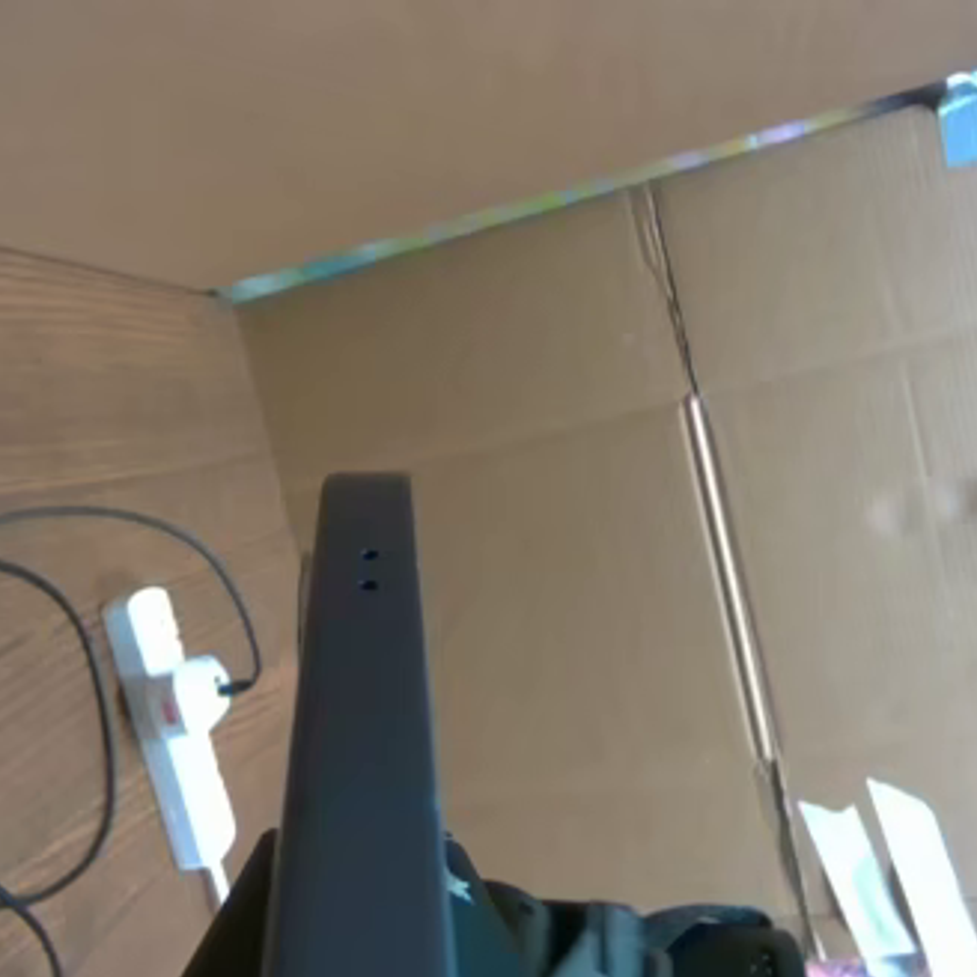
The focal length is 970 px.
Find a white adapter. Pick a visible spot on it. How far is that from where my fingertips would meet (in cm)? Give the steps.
Where the fingertips would meet: at (368, 880), depth ≈ 9.5 cm
White adapter: at (174, 695), depth ≈ 66.9 cm
Forward = object depth − fingertip depth = 66.9 − 9.5 = 57.4 cm
Right of the fingertips ≈ -14.0 cm
Down from the fingertips ≈ 7.5 cm
Straight-line distance = √(forward² + right² + down²) = √(57.4² + (-14.0)² + 7.5²) = 59.6 cm
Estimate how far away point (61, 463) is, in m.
0.68
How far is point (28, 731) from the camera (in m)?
0.59
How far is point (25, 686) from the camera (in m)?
0.59
